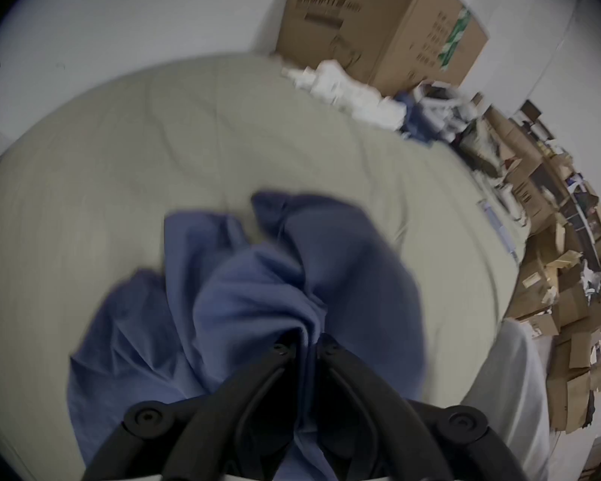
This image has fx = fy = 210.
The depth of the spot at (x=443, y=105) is 0.470 meters.
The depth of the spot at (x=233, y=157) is 0.276 meters.
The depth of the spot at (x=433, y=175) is 0.380 meters.
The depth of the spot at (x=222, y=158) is 0.272 meters.
